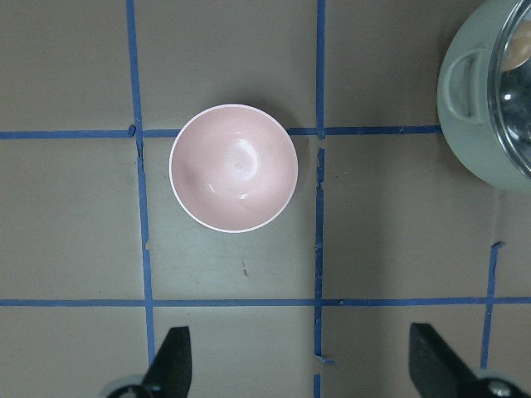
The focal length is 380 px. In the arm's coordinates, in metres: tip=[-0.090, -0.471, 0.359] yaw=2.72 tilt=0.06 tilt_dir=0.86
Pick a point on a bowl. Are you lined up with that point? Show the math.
Bowl: pixel (235, 169)
Where the gripper would land: (282, 209)
Gap right in the picture ≈ -0.061 m
Gap up in the picture ≈ 0.043 m
Picture right, in the arm's axes = (cos(yaw), sin(yaw)) = (cos(2.72), sin(2.72)) = (-0.912, 0.409)
Picture up, in the arm's axes = (-sin(yaw), cos(yaw)) = (-0.409, -0.912)
Move = gap right × picture right + gap up × picture up = -0.061 × (-0.912, 0.409) + 0.043 × (-0.409, -0.912) = (0.038, -0.064) m
Target = tip + move = (-0.090, -0.471) + (0.038, -0.064) = (-0.052, -0.535) m
Length of the move = √(0.038² + (-0.064)²) = 0.074 m
Lined up (within 0.02 m)? 0.074 ≥ 0.02, so no
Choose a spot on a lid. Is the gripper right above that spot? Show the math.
Lid: pixel (515, 54)
Where the gripper would land: (282, 209)
Gap right in the picture ≈ 0.259 m
Gap up in the picture ≈ 0.172 m
Picture right, in the arm's axes = (cos(yaw), sin(yaw)) = (cos(2.72), sin(2.72)) = (-0.912, 0.409)
Picture up, in the arm's axes = (-sin(yaw), cos(yaw)) = (-0.409, -0.912)
Move = gap right × picture right + gap up × picture up = 0.259 × (-0.912, 0.409) + 0.172 × (-0.409, -0.912) = (-0.307, -0.051) m
Target = tip + move = (-0.090, -0.471) + (-0.307, -0.051) = (-0.397, -0.522) m
Length of the move = √((-0.307)² + (-0.051)²) = 0.311 m
Lined up (within 0.02 m)? 0.311 ≥ 0.02, so no
